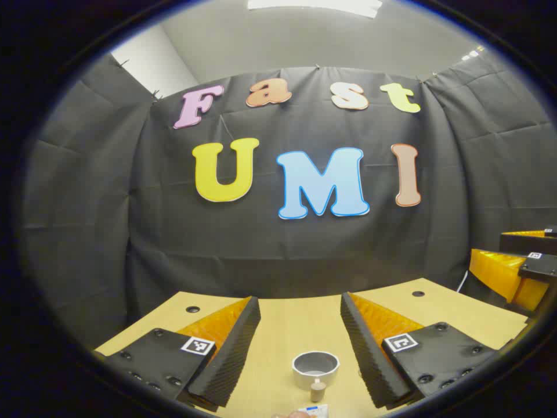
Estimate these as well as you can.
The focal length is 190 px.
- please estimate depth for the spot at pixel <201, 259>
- Approximately 532 mm
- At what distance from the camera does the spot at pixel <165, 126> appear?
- Approximately 546 mm
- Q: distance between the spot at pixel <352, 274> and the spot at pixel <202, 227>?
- Approximately 486 mm
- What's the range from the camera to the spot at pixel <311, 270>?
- Approximately 508 mm
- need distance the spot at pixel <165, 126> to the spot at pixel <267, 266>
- Approximately 683 mm
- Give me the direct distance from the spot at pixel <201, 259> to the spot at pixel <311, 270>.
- Approximately 343 mm
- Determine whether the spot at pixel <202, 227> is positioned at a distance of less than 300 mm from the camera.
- No
